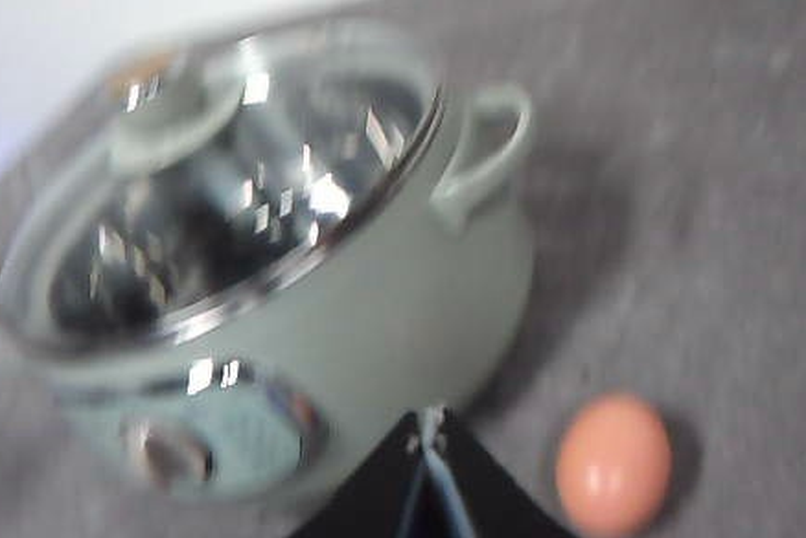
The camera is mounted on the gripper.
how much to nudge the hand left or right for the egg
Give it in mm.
Just about 74 millimeters to the right.
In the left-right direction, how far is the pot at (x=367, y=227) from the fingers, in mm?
Roughly 23 millimeters to the left for the pot.
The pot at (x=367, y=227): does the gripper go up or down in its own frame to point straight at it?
Move the gripper down.
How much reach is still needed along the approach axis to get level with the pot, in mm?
I'd say 188 millimeters.
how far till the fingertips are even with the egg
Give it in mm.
Roughly 161 millimeters ahead of the tips.
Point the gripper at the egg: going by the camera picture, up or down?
Down.
